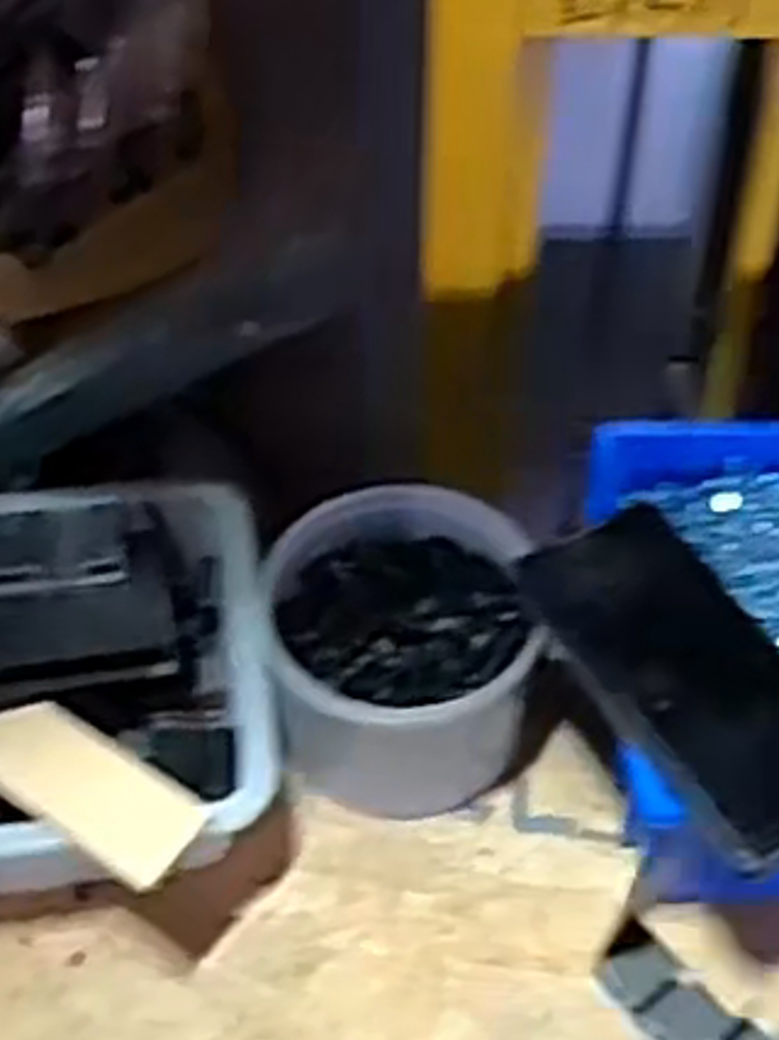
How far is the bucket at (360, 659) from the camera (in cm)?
67.6
